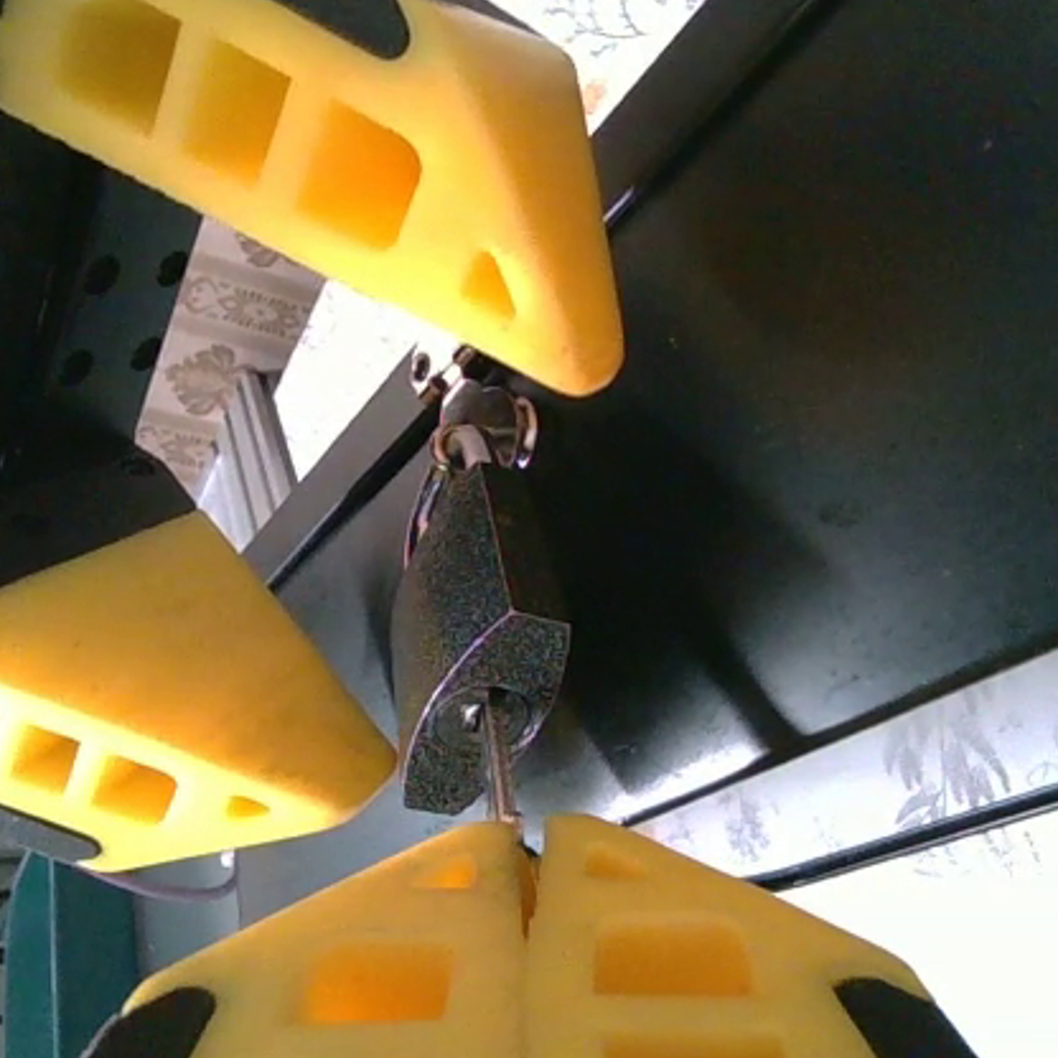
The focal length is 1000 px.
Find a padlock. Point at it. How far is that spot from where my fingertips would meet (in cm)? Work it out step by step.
Where the fingertips would meet: pixel (521, 868), depth ≈ 9.3 cm
Padlock: pixel (481, 624), depth ≈ 10.2 cm
Ahead = object depth − fingertip depth = 10.2 − 9.3 = 0.9 cm
Right of the fingertips ≈ -0.4 cm
Down from the fingertips ≈ -2.2 cm
Distance = √(ahead² + right² + down²) = √(0.9² + (-0.4)² + (-2.2)²) = 2.4 cm
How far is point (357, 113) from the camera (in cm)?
8.9
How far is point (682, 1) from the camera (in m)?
0.41
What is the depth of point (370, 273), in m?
0.09
